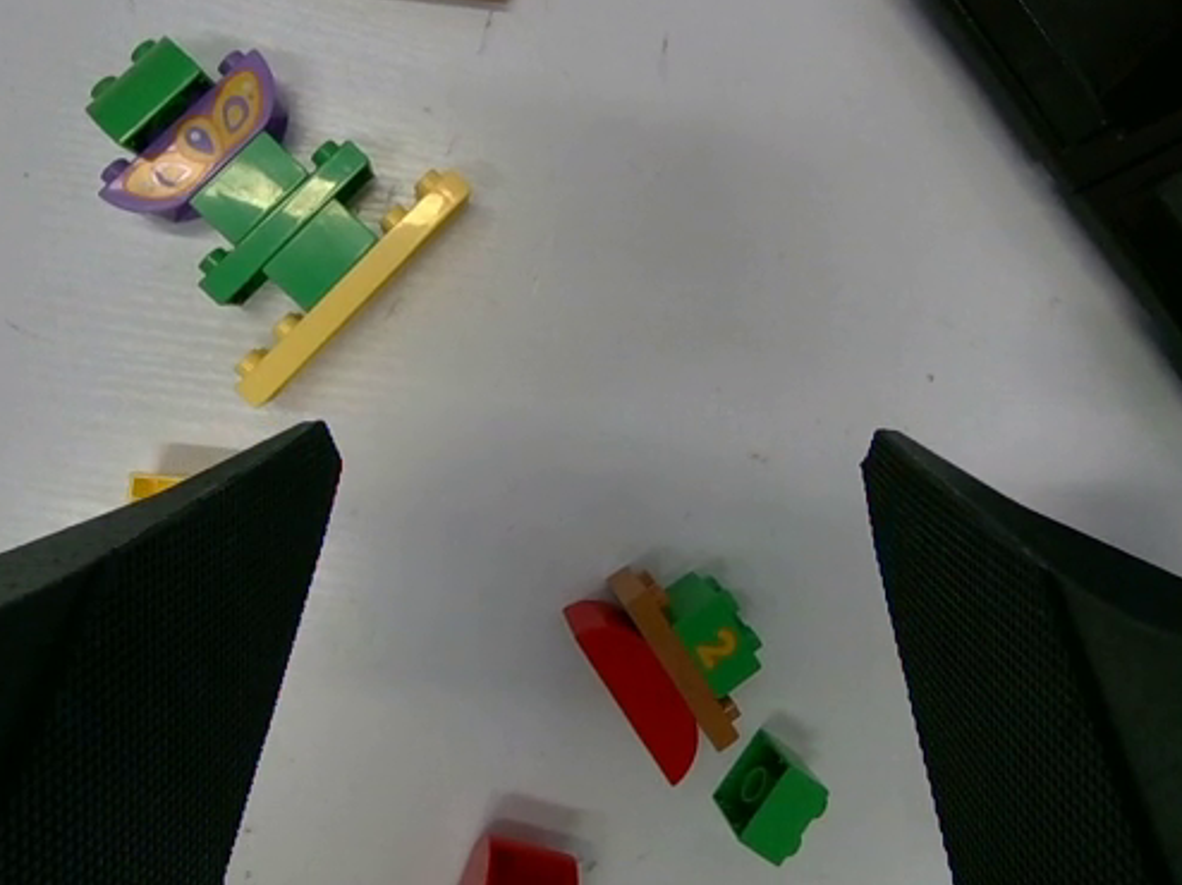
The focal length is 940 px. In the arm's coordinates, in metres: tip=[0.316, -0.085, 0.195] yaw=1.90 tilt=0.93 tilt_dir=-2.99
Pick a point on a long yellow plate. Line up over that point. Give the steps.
Long yellow plate: pixel (441, 192)
Spot straight below the gripper: (501, 397)
Offset right in the image ~ -0.023 m
Offset up in the image ~ 0.066 m
Image right, in the arm's axes = (cos(yaw), sin(yaw)) = (cos(1.90), sin(1.90)) = (-0.323, 0.946)
Image up, in the arm's axes = (-sin(yaw), cos(yaw)) = (-0.946, -0.323)
Move = offset right * image right + offset up * image up = -0.023 * (-0.323, 0.946) + 0.066 * (-0.946, -0.323) = (-0.055, -0.043) m
Target = tip + move = (0.316, -0.085) + (-0.055, -0.043) = (0.261, -0.128) m
Distance to move = sqrt((-0.055)**2 + (-0.043)**2) = 0.070 m
Already lined up (within 0.02 m)? 0.070 >= 0.02, so no
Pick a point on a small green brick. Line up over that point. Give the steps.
Small green brick: pixel (766, 797)
Spot straight below the gripper: (501, 397)
Offset right in the image ~ 0.091 m
Offset up in the image ~ -0.138 m
Image right, in the arm's axes = (cos(yaw), sin(yaw)) = (cos(1.90), sin(1.90)) = (-0.323, 0.946)
Image up, in the arm's axes = (-sin(yaw), cos(yaw)) = (-0.946, -0.323)
Move = offset right * image right + offset up * image up = 0.091 * (-0.323, 0.946) + (-0.138) * (-0.946, -0.323) = (0.101, 0.131) m
Target = tip + move = (0.316, -0.085) + (0.101, 0.131) = (0.417, 0.046) m
Distance to move = sqrt(0.101**2 + 0.131**2) = 0.165 m
Already lined up (within 0.02 m)? 0.165 >= 0.02, so no
